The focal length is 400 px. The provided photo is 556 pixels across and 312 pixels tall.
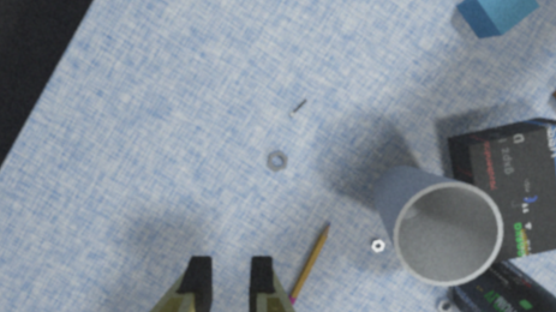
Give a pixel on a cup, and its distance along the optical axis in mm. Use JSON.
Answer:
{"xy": [437, 225], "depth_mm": 336}

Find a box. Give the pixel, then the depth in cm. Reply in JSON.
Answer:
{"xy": [525, 183], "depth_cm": 32.5}

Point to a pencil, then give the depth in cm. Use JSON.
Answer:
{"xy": [309, 264], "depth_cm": 36.7}

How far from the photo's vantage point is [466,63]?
34.1cm

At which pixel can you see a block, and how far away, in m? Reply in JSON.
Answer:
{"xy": [497, 5], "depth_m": 0.298}

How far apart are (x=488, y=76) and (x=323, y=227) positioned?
19.5cm

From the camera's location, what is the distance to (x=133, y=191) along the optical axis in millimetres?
355

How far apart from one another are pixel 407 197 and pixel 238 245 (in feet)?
0.542

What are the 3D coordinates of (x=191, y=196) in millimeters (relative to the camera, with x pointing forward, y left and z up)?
(357, 78, -36)

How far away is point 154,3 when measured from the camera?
32.1 centimetres

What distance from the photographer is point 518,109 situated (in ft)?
1.151

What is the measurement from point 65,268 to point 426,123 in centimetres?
35.2

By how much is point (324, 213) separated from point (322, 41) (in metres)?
0.152

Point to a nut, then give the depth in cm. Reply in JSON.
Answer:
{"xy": [278, 166], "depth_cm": 34.9}

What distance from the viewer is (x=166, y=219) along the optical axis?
361 millimetres

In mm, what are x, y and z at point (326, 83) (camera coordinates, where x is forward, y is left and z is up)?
(340, -41, 62)

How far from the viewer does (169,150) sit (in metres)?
0.348

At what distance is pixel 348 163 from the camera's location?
1.168 ft

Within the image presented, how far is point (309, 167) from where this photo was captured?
355 mm
